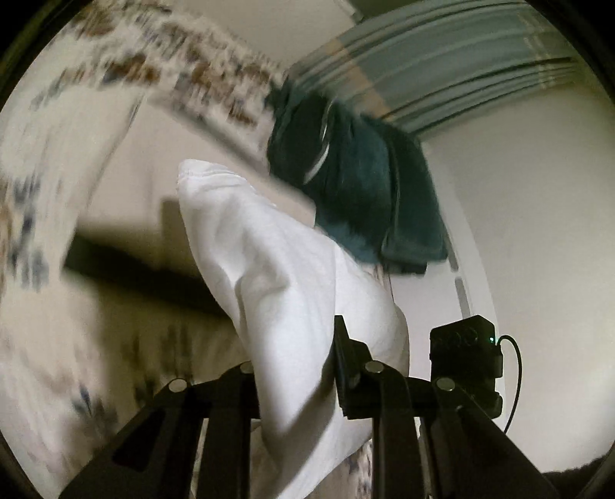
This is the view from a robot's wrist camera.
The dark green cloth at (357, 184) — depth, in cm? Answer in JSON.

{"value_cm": 67.4}

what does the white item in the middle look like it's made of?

soft woven fabric

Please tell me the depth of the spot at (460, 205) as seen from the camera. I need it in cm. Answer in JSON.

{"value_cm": 117.8}

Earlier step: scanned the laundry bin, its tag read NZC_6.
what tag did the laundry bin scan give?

The laundry bin's tag read NZC_6.

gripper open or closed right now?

closed on the white item

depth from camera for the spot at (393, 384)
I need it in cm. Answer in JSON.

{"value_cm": 6.9}

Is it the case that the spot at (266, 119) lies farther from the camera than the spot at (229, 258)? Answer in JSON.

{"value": true}

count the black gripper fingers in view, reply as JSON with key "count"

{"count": 2}

